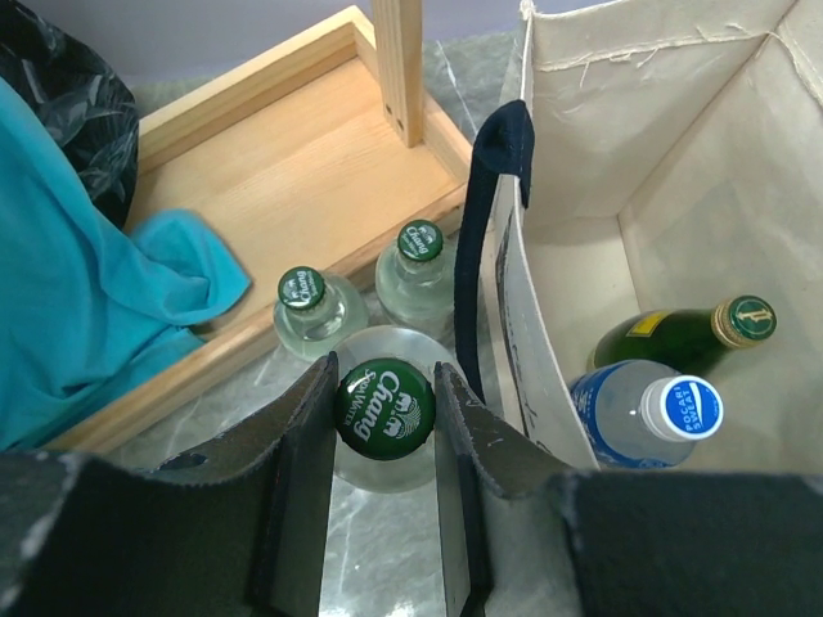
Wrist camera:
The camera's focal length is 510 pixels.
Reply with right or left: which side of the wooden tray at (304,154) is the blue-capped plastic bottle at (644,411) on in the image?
Right.
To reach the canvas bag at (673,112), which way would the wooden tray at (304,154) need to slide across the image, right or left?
Right.
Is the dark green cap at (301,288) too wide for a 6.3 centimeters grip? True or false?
False.
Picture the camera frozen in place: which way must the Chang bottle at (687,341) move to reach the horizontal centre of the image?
Left.
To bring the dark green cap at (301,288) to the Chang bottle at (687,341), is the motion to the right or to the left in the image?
Right.
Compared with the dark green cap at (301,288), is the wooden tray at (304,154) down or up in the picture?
Up.
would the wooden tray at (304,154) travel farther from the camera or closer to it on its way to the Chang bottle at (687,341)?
Closer.
